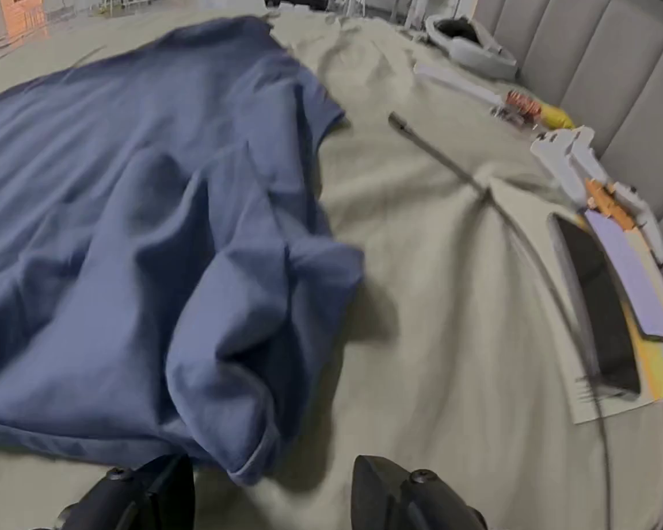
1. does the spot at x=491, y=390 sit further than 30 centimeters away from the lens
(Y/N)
N.
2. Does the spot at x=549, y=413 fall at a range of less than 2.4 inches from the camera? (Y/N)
N.
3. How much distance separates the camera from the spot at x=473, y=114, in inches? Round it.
Approx. 16 inches.
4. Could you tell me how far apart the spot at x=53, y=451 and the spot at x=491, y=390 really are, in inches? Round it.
Approx. 9 inches.
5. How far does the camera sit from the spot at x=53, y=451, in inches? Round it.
Approx. 4 inches.
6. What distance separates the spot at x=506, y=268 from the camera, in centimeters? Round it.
Approx. 21 centimeters.
